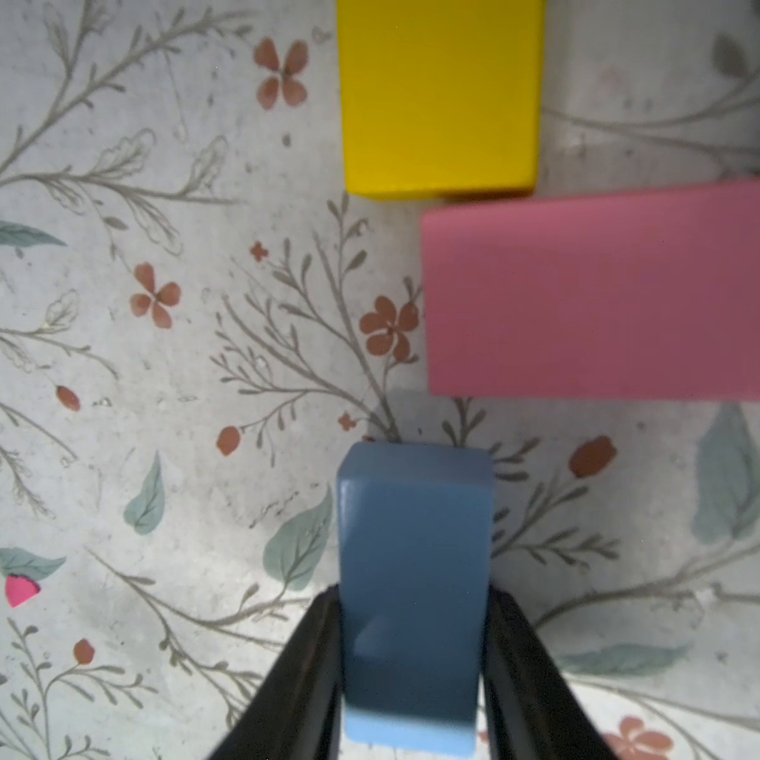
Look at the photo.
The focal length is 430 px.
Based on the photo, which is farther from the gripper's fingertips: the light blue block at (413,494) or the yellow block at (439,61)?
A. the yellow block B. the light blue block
A. the yellow block
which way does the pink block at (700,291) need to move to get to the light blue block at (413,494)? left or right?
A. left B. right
A. left
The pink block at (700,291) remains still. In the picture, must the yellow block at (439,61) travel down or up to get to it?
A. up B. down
B. down
